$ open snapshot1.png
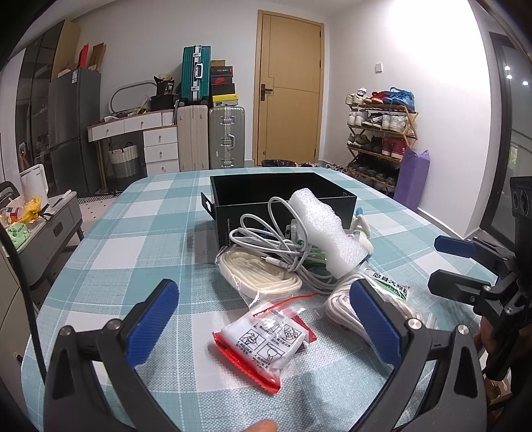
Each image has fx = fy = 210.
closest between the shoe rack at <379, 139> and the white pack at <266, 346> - the white pack
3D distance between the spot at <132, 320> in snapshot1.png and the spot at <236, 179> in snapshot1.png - 0.264 m
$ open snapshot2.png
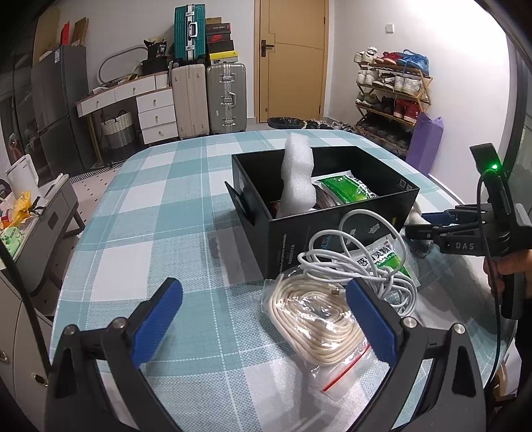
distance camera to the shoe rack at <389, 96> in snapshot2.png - 1.264 m
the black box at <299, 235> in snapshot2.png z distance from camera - 0.143 m
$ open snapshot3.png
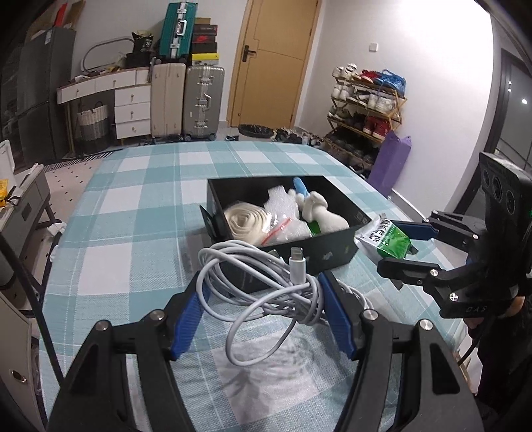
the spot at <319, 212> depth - 0.256 m
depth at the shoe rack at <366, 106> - 1.270 m
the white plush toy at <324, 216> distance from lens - 0.251 m
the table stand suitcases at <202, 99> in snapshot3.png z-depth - 1.523 m
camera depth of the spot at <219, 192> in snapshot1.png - 0.308 m
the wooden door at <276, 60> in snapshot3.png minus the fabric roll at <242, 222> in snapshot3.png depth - 1.645 m
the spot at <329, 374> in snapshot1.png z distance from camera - 0.117 m
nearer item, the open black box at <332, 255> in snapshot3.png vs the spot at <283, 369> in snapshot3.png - the spot at <283, 369> in snapshot3.png
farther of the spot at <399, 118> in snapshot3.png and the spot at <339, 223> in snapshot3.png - the spot at <399, 118> in snapshot3.png
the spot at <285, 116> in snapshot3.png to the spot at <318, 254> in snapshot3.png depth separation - 2.255 m
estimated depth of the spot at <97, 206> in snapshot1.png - 1.415 m
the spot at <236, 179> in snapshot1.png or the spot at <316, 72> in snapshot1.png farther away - the spot at <316, 72> in snapshot1.png
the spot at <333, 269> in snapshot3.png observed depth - 0.256 m
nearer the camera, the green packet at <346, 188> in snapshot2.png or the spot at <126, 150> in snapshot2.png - the green packet at <346, 188> in snapshot2.png
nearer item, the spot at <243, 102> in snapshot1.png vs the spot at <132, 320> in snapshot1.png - the spot at <132, 320> in snapshot1.png
